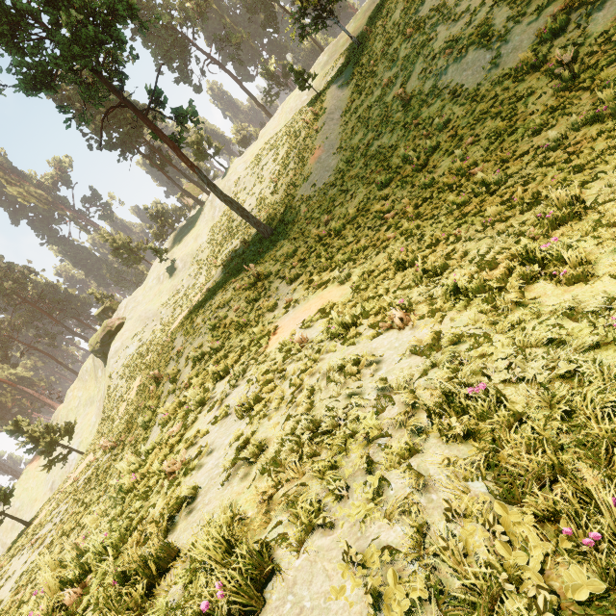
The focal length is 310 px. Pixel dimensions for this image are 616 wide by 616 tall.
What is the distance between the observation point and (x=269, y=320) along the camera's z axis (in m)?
10.1

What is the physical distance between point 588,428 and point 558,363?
64 centimetres

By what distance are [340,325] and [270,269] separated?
28.5 ft

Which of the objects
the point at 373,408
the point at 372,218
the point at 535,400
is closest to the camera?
the point at 535,400

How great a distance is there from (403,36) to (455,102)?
8412 mm

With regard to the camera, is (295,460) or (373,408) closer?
(295,460)

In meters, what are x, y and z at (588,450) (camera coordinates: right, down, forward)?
(1.72, 0.88, 1.89)

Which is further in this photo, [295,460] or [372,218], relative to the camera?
[372,218]

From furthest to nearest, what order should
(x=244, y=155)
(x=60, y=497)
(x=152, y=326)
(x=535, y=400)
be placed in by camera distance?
(x=244, y=155), (x=152, y=326), (x=60, y=497), (x=535, y=400)

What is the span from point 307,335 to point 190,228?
45.8m

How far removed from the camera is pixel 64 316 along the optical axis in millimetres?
70875

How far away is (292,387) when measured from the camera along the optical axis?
530 centimetres

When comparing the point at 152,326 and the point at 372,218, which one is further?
the point at 152,326

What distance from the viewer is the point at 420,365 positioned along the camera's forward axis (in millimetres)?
3699

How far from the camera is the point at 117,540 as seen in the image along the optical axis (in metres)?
3.91

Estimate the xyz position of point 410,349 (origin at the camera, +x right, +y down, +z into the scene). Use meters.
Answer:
(1.36, 0.55, 4.08)

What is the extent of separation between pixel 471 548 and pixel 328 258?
998cm

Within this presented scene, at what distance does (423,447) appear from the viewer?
2.54m

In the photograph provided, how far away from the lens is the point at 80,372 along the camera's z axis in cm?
5372

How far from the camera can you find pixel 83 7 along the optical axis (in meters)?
15.4

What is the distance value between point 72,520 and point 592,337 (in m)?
19.8

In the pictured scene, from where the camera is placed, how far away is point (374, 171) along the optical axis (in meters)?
14.6

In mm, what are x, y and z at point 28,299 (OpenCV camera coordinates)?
(-56228, -1645, 61938)
